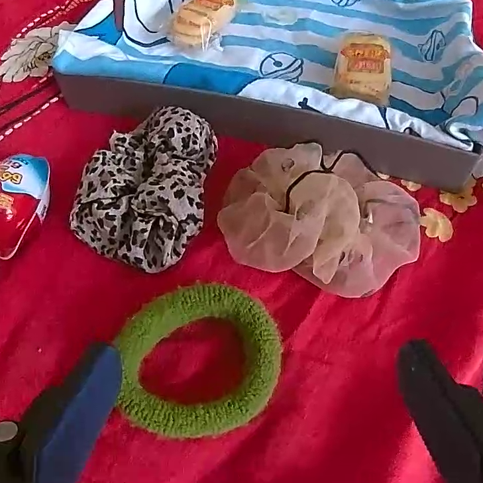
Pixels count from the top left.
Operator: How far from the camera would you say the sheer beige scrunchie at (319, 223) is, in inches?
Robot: Approximately 6.7 inches
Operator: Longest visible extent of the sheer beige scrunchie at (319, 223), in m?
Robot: Approximately 0.108 metres
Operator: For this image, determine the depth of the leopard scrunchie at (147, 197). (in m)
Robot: Approximately 0.209 metres
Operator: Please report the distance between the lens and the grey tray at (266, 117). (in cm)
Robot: Approximately 24.1 centimetres
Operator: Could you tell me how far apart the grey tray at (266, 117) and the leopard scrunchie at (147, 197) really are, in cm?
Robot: Approximately 8.7 centimetres
